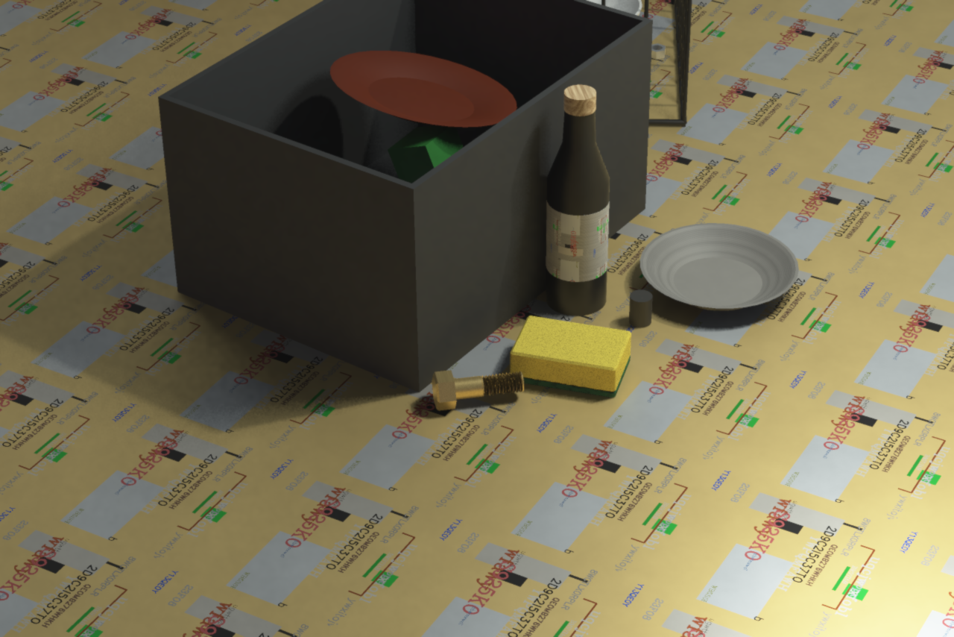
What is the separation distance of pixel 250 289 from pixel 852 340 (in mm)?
582

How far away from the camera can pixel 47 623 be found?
1.806 m

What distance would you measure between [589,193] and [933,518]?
44.8 cm

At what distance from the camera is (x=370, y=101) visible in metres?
2.165

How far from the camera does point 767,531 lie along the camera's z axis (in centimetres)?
189.6

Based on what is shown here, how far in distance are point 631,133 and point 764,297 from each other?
0.739ft

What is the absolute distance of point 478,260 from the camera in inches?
81.88

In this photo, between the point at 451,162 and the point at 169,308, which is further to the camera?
the point at 169,308

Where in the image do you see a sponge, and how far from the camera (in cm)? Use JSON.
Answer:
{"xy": [572, 356], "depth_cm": 205.6}

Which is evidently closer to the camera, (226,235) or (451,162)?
(451,162)

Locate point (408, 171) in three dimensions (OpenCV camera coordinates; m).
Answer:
(-0.067, -0.143, 2.168)

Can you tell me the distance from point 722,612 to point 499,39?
0.769 meters

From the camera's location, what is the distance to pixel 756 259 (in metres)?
2.237

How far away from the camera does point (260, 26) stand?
2697 millimetres

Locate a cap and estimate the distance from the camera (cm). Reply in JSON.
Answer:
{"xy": [640, 308], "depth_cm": 213.9}

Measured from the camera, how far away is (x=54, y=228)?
7.591 feet

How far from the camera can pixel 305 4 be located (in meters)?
2.747

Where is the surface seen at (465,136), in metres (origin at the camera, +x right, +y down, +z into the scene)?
(-0.013, -0.199, 2.432)

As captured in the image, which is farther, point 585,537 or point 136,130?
point 136,130
